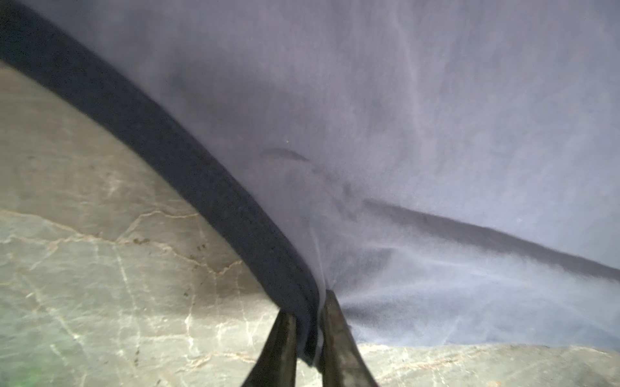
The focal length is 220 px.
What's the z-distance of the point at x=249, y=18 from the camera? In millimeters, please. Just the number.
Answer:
68
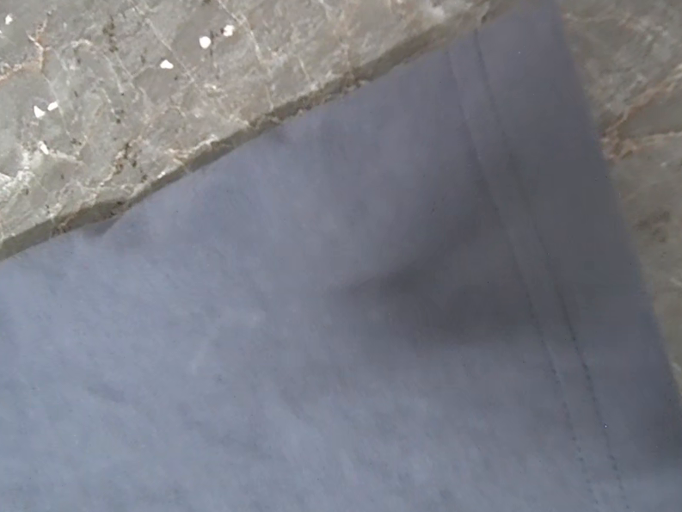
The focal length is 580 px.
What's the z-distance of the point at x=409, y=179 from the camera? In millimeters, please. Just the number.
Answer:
136
